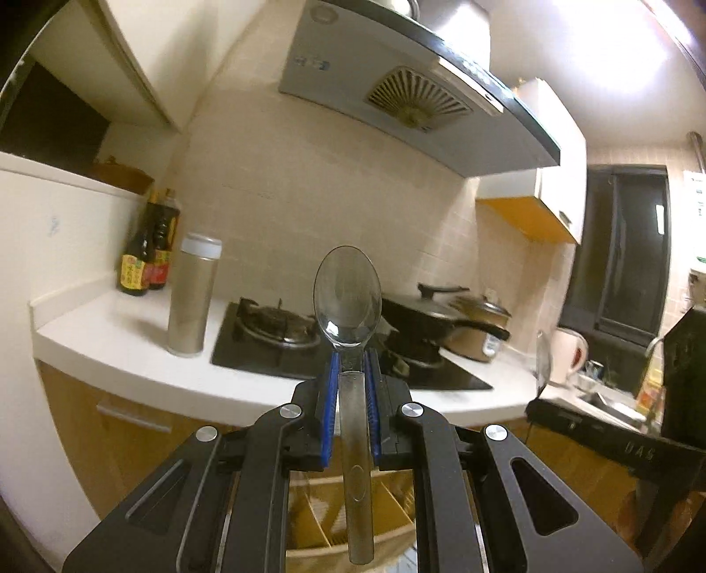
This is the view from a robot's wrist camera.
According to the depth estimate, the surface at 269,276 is 35.4 inches from the camera.
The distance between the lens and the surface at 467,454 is 2.4 inches.
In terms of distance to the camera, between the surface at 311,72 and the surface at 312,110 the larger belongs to the surface at 312,110.
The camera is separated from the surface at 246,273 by 34.2 inches.
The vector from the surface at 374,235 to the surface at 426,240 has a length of 9.4 inches.
